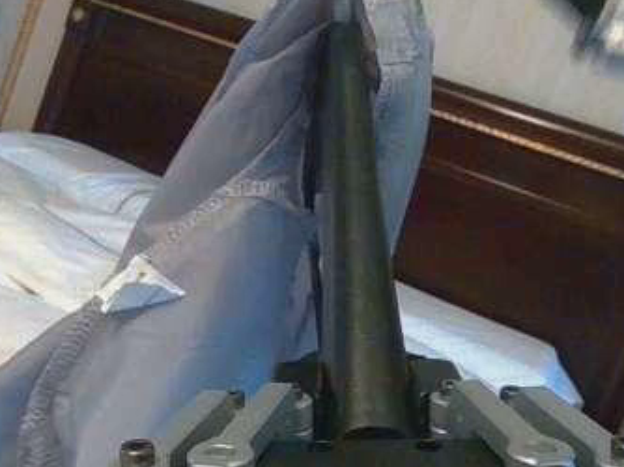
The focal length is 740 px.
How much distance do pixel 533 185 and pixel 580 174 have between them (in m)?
0.110

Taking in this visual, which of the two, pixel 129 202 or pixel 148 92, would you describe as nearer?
pixel 129 202

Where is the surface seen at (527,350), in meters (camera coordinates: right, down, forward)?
(0.449, 0.242, 1.532)

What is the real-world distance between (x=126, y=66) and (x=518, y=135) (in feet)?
3.930

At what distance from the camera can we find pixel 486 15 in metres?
1.872

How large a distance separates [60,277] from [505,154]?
3.808ft

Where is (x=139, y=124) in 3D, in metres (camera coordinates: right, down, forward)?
(-0.521, -0.332, 2.219)

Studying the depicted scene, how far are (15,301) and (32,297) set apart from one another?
0.127 ft

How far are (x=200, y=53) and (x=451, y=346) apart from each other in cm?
120.7

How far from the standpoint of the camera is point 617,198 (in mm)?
1698

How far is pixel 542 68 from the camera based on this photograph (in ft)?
5.953

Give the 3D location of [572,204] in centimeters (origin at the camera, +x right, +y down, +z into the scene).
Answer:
(62.0, -7.0, 173.8)

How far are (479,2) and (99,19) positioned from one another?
3.840 ft

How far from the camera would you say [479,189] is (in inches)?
71.80

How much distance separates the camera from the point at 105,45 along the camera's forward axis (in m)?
2.272

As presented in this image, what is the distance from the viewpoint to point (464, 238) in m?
1.838

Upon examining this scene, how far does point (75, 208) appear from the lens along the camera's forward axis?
1.305 m

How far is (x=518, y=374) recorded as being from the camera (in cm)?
137.2

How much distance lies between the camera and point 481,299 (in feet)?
5.976
